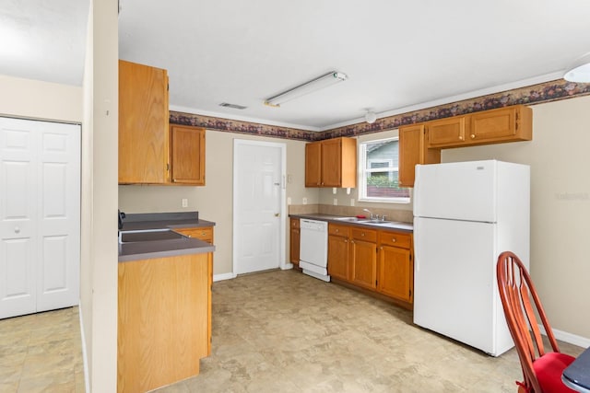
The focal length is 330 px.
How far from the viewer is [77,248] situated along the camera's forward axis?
12.2ft

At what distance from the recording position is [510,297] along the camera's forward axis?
1.57m

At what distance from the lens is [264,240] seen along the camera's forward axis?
532 centimetres

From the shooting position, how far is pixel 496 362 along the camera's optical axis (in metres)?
2.60

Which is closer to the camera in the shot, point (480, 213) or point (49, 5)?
point (49, 5)

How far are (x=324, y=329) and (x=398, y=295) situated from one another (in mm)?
1070

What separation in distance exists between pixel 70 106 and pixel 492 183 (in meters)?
4.23

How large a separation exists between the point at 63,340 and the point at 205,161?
250cm

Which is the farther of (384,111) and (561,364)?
(384,111)

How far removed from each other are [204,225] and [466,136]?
3.17m

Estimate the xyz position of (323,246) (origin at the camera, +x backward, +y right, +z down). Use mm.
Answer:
(-4832, 414, 733)

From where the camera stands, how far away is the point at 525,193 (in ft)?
9.89

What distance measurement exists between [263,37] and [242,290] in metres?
3.14

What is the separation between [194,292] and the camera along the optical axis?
230 centimetres

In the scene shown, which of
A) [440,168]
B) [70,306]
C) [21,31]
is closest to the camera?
[21,31]

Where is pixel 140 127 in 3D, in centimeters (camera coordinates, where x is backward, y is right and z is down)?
(-217, -102, -46)

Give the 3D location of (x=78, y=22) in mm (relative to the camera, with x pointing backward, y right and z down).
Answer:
(-2205, -1452, -1170)

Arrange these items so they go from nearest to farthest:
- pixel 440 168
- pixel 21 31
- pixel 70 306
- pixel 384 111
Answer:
pixel 21 31 < pixel 440 168 < pixel 70 306 < pixel 384 111

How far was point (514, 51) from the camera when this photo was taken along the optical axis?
258 centimetres

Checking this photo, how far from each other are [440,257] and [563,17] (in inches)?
77.6

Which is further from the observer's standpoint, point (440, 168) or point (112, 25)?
point (440, 168)

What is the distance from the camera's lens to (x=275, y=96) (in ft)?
12.8

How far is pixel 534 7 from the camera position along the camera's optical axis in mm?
1984
